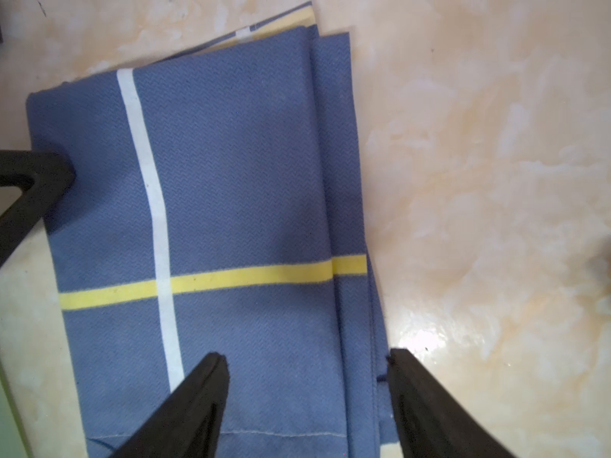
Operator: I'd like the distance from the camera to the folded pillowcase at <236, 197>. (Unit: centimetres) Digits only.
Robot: 12.9
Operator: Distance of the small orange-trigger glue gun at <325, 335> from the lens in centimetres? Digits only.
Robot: small orange-trigger glue gun not found
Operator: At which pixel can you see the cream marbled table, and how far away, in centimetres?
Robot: <491, 197>, 12.6 cm
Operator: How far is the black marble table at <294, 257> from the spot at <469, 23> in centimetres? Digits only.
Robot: not visible
